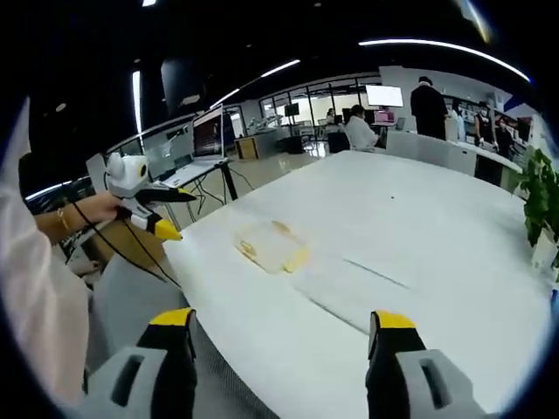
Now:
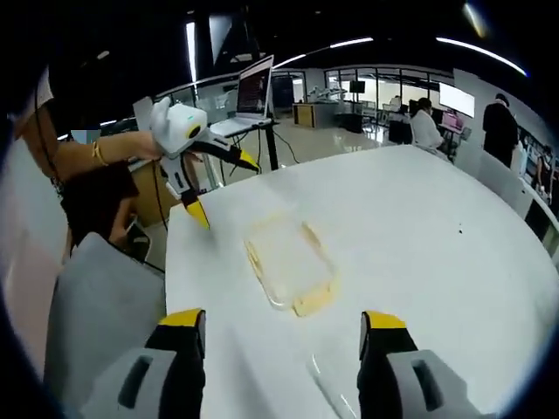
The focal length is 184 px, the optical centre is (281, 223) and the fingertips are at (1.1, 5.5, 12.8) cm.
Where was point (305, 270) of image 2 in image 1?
[283, 247]
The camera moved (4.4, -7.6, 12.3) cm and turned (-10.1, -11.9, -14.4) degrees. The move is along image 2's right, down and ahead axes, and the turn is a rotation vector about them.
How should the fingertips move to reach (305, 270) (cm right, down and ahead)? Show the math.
Same point in image 1: (283, 247)
Lens distortion: small
With the camera's turn undone = (283, 247) rotated by (10.1, 11.9, 14.4) degrees = (319, 219)
Parallax in y = 219 − 270 = -51 px
Pixels from centre = 219 − 223 = -4 px
Depth = (focal length × move down − pixels from centre × move ahead) ÷ parallax = (184 × (-7.6) − (-4) × 12.3) ÷ (-51) = (-1398.4 − (-49.2)) ÷ (-51) = -1349.2 ÷ (-51) = 26.5 cm
Right of the camera = (x − centre x) × depth ÷ focal length = (305 − 281) × 26.5 ÷ 184 = 3.5 cm
Down from the camera = (y − centre y) × depth ÷ focal length = (270 − 223) × 26.5 ÷ 184 = 6.8 cm
Offset = (right, down, depth) − fingertips = (3.5, 6.8, 26.5) − (1.1, 5.5, 12.8) = (2.4, 1.3, 13.7) cm
Would closing now pinch that exact spot? no
